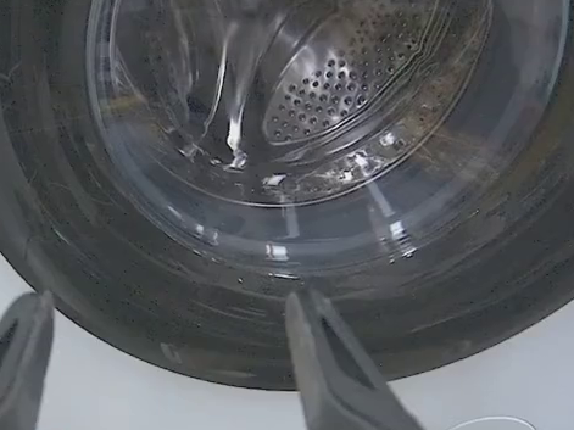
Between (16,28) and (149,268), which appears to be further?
(149,268)

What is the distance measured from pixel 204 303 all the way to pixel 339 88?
189 mm

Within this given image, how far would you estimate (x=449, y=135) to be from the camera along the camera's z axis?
0.482 meters

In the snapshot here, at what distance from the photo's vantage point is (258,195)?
48.0 centimetres

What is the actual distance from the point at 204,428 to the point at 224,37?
13.89 inches

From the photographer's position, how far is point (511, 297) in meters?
0.461

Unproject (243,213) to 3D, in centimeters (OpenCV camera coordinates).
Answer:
(-3.6, 0.0, 47.8)

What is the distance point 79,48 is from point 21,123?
0.062 m

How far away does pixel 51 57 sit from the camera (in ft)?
1.196

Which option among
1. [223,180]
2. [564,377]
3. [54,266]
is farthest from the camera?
[564,377]

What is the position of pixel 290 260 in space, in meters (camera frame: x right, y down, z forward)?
(0.001, 0.037, 0.478)

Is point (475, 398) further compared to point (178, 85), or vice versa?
point (475, 398)

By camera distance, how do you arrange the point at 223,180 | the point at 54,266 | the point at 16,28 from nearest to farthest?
the point at 16,28
the point at 54,266
the point at 223,180

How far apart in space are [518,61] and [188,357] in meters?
0.316

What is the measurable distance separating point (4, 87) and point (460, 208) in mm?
326

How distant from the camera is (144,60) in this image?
16.11 inches

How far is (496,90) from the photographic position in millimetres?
461

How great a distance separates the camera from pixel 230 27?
1.385 ft

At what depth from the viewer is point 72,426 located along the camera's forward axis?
52.9cm

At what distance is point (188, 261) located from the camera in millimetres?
450

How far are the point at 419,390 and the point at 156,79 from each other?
1.175 feet

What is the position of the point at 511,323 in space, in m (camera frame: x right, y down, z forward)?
(0.164, 0.082, 0.470)

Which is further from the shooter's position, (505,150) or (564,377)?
(564,377)
